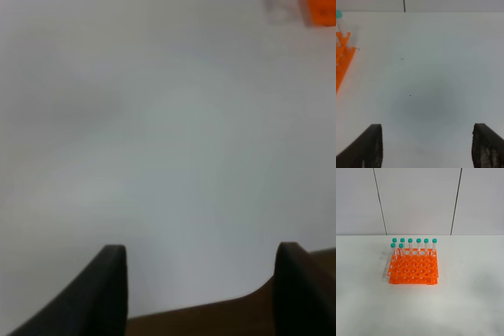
> Let me know whether pixel [91, 185] is farther from the camera than 20 centimeters.
(A) Yes
(B) No
A
> How far does pixel [211, 246] lie from the point of view of this shot?
(A) 9.1 centimeters
(B) 18.2 centimeters
(C) 71.7 centimeters
(D) 36.1 centimeters
D
> please estimate depth for pixel [38, 105]
(A) 162.4 centimeters
(B) 41.7 centimeters
(C) 82.3 centimeters
B
> What depth does the camera see pixel [253, 129] at?
(A) 21.1 centimeters
(B) 6.0 centimeters
(C) 39.5 centimeters
(D) 11.3 centimeters
C
> Pixel [183, 167] and pixel [0, 167]: distance?
(A) 16.7 centimeters
(B) 31.4 centimeters
(C) 59.0 centimeters
(D) 8.9 centimeters
A
> Say the depth of pixel [183, 167].
(A) 38.7 centimeters
(B) 19.3 centimeters
(C) 4.8 centimeters
(D) 9.7 centimeters
A
